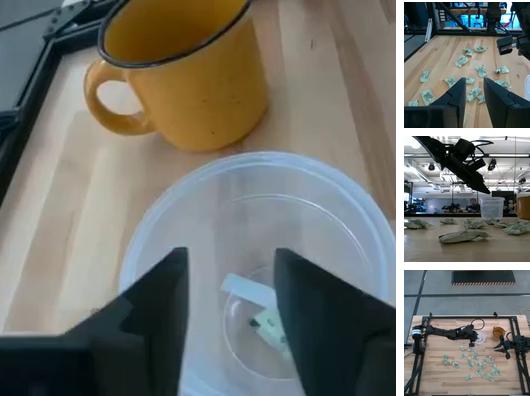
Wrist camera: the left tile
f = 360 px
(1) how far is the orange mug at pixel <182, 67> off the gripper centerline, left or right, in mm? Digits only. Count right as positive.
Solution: -21
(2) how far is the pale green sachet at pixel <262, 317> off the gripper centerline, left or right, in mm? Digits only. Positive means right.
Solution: +24
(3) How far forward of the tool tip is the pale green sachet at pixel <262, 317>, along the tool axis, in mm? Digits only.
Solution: 66
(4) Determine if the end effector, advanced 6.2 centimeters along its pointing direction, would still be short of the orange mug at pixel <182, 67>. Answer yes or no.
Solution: yes
